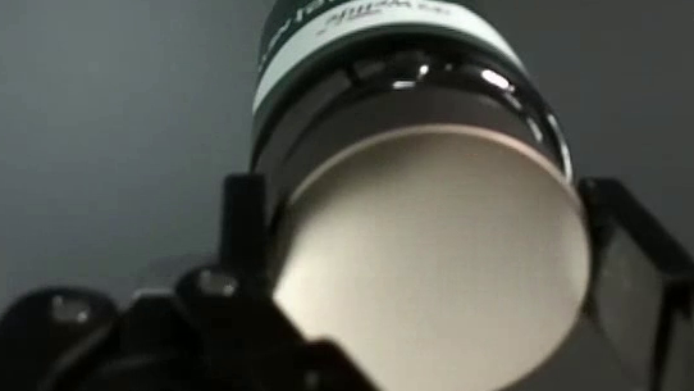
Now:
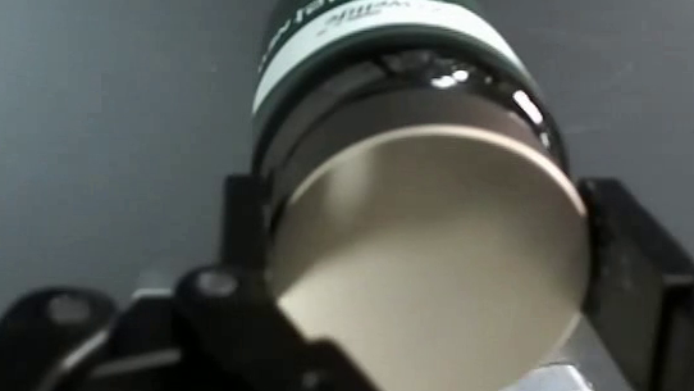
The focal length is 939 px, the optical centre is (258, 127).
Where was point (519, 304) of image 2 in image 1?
moved
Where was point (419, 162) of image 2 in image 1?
moved
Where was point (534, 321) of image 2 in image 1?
moved
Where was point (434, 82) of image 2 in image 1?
moved
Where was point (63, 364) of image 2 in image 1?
on the gripper
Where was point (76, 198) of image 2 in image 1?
out of view
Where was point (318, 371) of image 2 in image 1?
on the gripper
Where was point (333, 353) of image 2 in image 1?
on the gripper
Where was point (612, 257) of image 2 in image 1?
on the gripper
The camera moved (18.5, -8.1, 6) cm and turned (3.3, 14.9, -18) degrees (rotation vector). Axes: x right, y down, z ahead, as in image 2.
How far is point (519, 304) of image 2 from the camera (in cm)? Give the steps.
Match in image 1: it moved, so can't triangulate
Depth by eye ≈ 15.5 cm
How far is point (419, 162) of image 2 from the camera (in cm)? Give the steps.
Match in image 1: it moved, so can't triangulate
Depth by eye ≈ 14.6 cm
